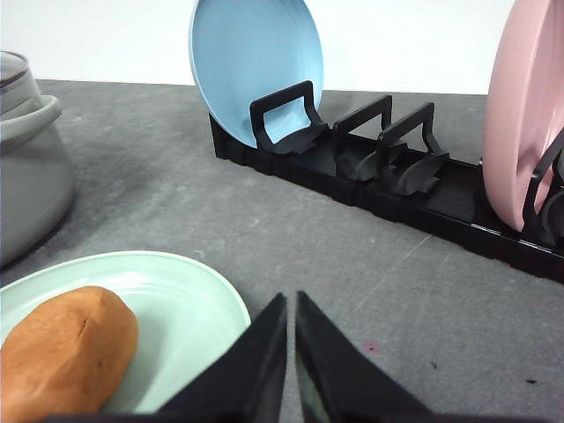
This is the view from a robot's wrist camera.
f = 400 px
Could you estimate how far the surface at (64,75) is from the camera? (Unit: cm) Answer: 85.7
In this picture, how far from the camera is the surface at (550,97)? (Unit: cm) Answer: 35.2
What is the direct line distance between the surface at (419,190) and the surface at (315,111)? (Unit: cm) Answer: 19.3
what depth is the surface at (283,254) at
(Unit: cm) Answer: 33.6
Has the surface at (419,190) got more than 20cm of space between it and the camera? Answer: yes
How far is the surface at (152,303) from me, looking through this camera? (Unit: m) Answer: 0.285
